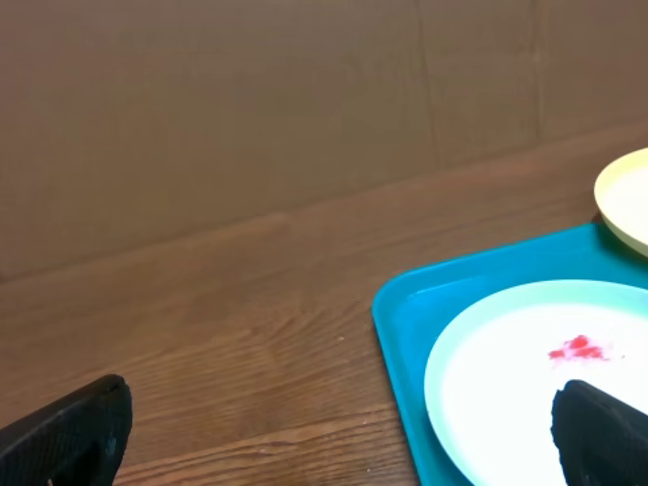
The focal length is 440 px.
The blue-white plate seen at (517, 378) lies to the gripper's right.
Depth-wise, along the approach, the blue-white plate seen at (517, 378) lies in front of the fingers by 14.4 cm.
